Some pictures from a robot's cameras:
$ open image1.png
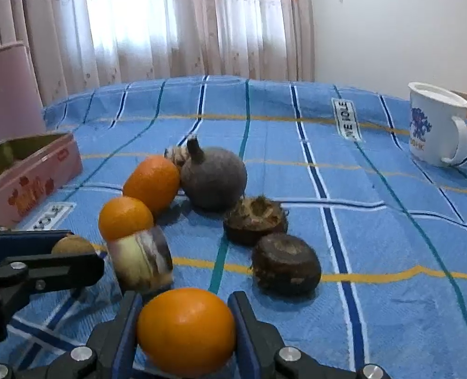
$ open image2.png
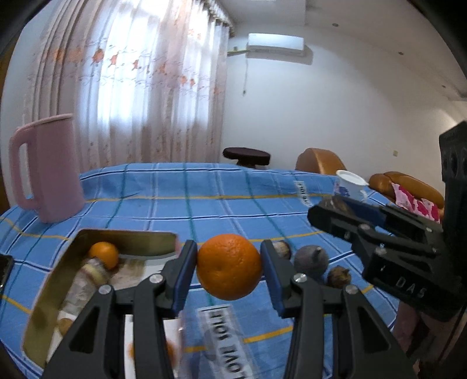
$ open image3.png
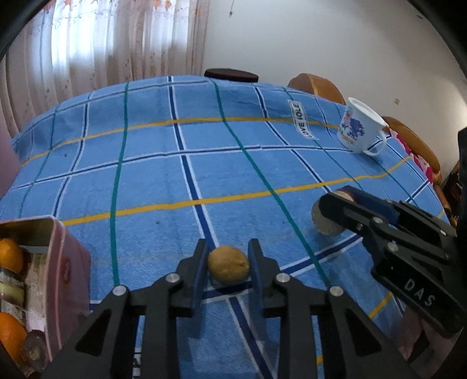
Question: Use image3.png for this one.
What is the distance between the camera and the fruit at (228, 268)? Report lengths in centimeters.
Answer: 10.0

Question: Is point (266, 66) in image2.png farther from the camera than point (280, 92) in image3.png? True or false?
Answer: True

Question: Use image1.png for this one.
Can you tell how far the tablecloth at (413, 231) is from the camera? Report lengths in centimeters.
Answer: 18.5

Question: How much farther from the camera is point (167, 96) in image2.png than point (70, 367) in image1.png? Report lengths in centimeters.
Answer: 118.9

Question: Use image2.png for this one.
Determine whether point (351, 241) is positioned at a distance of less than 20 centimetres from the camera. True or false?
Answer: True

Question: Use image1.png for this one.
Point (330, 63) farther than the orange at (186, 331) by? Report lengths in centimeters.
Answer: 222.0

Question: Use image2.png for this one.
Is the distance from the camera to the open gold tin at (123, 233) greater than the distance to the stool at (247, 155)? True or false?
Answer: False

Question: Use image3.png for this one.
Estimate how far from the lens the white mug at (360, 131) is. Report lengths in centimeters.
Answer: 25.9

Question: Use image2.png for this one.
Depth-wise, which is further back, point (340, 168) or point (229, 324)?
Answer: point (340, 168)

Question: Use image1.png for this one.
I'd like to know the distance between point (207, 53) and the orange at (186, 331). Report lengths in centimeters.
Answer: 162.0

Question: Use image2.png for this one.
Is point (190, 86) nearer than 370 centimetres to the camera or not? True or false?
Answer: True

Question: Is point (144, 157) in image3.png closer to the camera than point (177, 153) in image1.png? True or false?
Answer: True

